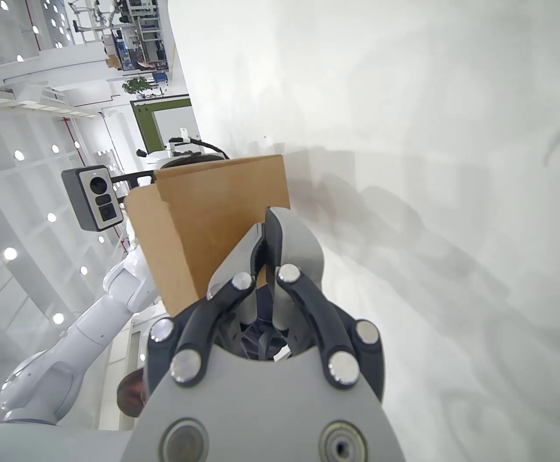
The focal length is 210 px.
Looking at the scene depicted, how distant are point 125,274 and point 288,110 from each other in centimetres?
49.4

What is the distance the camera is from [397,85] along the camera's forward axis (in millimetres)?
84

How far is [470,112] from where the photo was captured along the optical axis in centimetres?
6.4

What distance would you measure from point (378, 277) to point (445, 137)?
0.295 ft

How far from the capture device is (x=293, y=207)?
0.703ft

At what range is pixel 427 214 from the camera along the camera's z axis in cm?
9.0

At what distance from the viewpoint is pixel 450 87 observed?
67 millimetres

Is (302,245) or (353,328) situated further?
(302,245)

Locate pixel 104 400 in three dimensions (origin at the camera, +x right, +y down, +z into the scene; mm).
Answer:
(-3433, 3753, 3756)

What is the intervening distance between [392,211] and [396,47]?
2.84 inches

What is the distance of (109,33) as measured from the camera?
3804 millimetres

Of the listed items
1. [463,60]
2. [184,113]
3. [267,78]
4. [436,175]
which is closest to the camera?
[463,60]

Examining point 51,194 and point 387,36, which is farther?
point 51,194

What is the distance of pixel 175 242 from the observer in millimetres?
113

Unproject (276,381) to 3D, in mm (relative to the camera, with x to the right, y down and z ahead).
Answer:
(1, 43, 52)

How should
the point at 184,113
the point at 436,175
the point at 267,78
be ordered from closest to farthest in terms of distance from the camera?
the point at 436,175
the point at 267,78
the point at 184,113

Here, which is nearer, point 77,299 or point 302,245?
point 302,245

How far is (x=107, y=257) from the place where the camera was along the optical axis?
595.3 centimetres

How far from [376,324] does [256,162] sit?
14.7 cm

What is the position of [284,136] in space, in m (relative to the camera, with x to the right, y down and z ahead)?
(0.009, -0.072, 0.186)

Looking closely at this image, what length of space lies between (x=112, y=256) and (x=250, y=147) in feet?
25.580

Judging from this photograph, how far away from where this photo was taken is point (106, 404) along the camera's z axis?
3704 millimetres

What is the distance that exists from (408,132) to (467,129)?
2.3 cm
